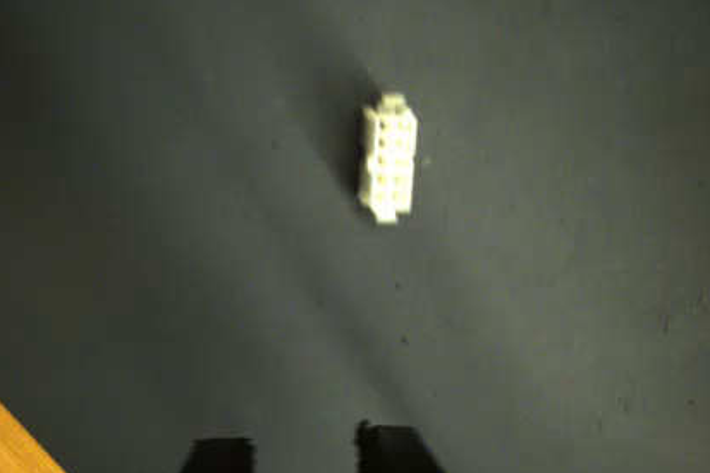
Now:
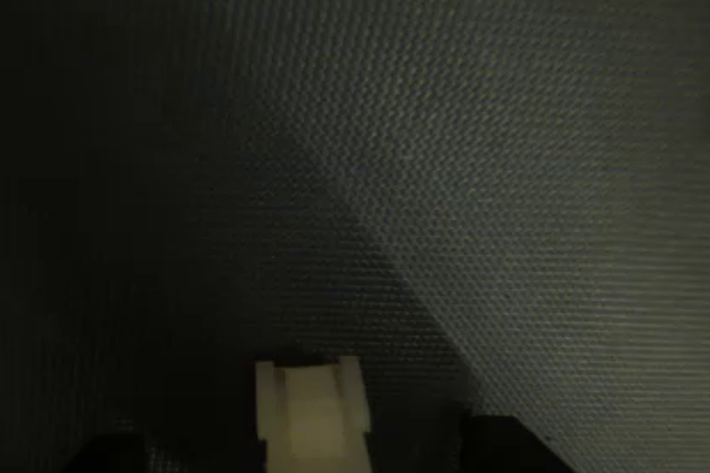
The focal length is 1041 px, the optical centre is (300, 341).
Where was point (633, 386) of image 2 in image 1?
[534, 152]
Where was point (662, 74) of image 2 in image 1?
out of view
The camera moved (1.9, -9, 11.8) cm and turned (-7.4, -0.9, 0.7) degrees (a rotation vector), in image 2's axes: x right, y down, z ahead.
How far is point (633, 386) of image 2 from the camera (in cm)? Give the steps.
Match in image 1: (534, 152)
Lens distortion: small
With the camera's turn undone = (534, 152) rotated by (7.4, 0.9, -0.7) degrees = (556, 5)
Parallax in y = 5 - 386 = -381 px
Pixels from centre = 5 - 341 = -336 px
Depth = (focal length * move down - pixels from centre * move ahead) / parallax = (1041 * (-9) - (-336) * 11.8) / (-381) = (-9369 - (-3964.8)) / (-381) = -5404.2 / (-381) = 14.2 cm
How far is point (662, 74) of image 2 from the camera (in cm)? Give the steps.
Match in image 1: out of view, so can't triangulate
Depth by eye ~ 12.2 cm
